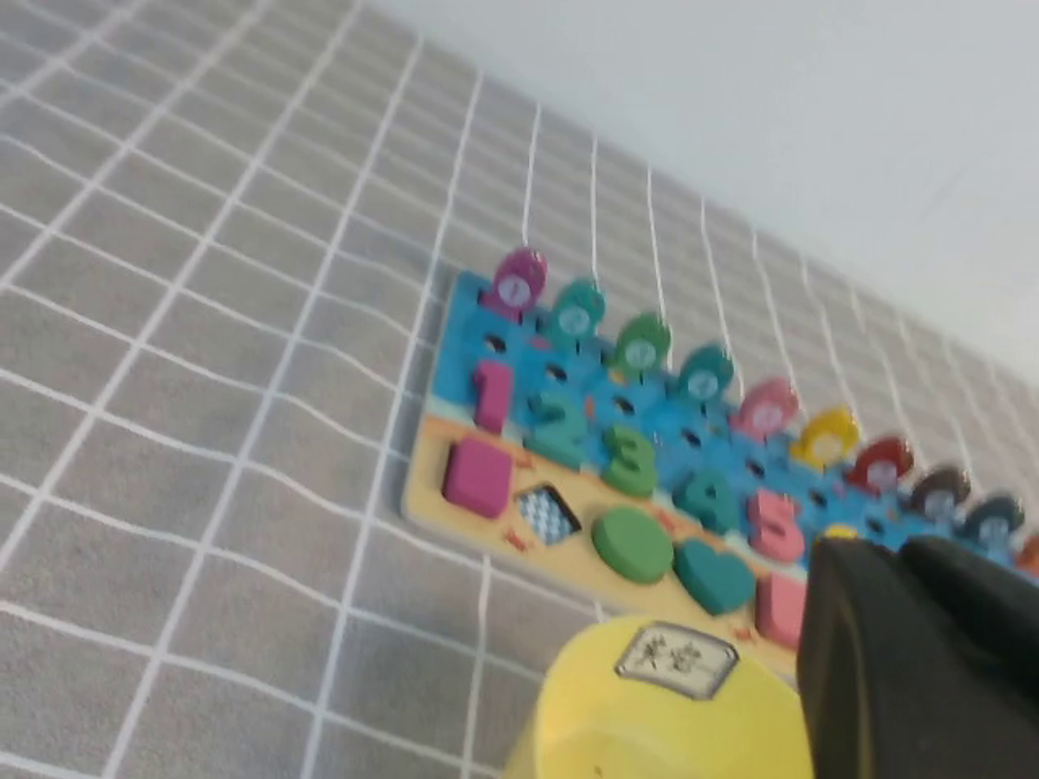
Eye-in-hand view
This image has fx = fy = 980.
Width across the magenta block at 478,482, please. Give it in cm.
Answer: 2.5
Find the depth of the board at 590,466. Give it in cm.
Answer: 41.9
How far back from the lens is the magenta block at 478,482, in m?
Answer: 0.364
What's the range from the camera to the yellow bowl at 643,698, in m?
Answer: 0.324
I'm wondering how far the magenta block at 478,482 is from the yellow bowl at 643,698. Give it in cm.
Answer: 9.6
